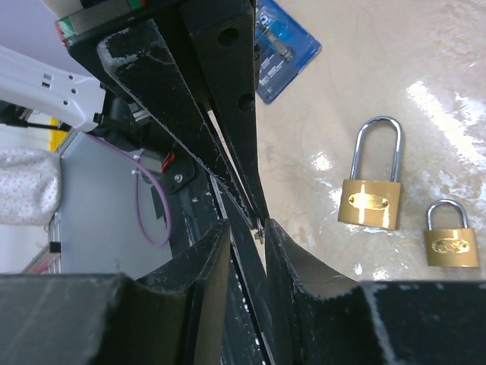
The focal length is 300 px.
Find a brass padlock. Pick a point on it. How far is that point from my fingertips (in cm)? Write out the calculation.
Where the fingertips would meet: pixel (246, 223), depth ≈ 14.9 cm
Brass padlock: pixel (370, 201), depth ≈ 29.0 cm
Forward = object depth - fingertip depth = 29.0 - 14.9 = 14.1 cm
Right of the fingertips ≈ 11.9 cm
Down from the fingertips ≈ -0.4 cm
Straight-line distance = √(forward² + right² + down²) = √(14.1² + 11.9² + (-0.4)²) = 18.5 cm
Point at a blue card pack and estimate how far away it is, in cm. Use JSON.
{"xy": [287, 47], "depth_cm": 40.5}
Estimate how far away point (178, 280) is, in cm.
7.1
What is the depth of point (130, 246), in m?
0.555
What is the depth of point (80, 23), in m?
0.093
